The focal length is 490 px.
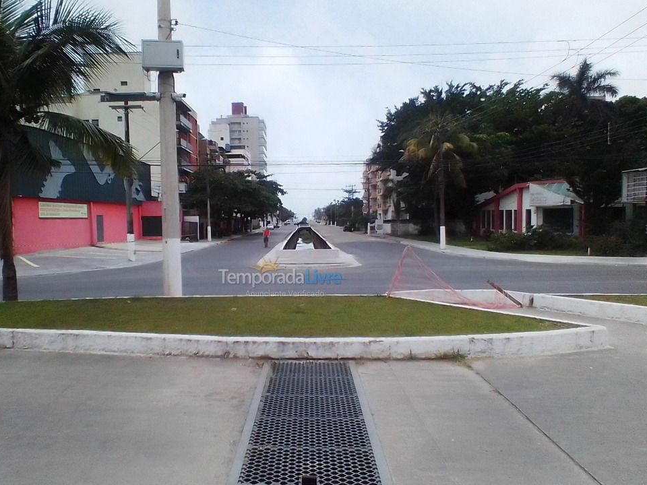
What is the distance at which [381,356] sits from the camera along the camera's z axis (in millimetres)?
5868

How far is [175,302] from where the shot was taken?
8499 millimetres

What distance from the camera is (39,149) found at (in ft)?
30.0

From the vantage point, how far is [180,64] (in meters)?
8.91

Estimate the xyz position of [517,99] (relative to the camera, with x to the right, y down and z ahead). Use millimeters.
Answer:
(17156, -12763, 45165)

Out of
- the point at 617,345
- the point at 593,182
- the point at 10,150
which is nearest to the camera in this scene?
the point at 617,345

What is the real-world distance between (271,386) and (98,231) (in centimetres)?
3100

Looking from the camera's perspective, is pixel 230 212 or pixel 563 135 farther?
pixel 230 212

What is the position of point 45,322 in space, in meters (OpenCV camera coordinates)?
(-3.99, 1.16, 6.71)

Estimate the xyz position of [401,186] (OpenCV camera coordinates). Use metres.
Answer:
(6.54, -4.78, 42.25)

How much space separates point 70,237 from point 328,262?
17.8m

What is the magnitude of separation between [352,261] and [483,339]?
51.7 feet

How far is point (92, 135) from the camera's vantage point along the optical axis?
8.51m

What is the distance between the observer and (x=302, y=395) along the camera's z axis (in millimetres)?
4800

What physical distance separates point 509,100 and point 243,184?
24956 millimetres

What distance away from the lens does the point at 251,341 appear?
5846 mm

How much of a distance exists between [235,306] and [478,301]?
499cm

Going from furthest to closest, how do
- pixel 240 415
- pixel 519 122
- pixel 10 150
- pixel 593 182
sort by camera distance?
pixel 519 122 > pixel 593 182 > pixel 10 150 > pixel 240 415

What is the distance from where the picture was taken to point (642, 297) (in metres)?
10.2

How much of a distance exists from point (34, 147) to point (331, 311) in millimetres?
6550

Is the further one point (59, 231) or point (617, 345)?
point (59, 231)

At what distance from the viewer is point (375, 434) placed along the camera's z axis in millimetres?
3961

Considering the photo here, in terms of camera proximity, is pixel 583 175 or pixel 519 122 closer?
pixel 583 175
